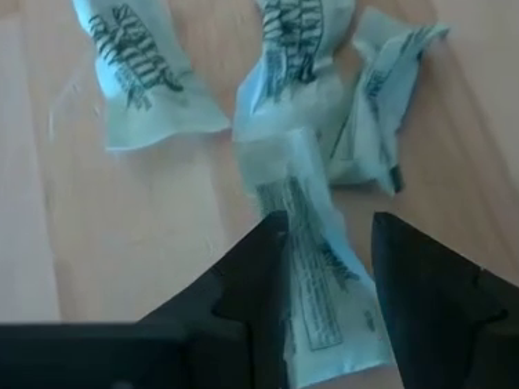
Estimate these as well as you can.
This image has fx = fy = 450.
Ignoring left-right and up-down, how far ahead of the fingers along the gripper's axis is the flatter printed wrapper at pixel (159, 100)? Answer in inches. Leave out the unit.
0.7
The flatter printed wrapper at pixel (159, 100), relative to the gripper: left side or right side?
left
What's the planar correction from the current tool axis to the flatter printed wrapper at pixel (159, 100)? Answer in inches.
1.8 to the left and 1.1 up
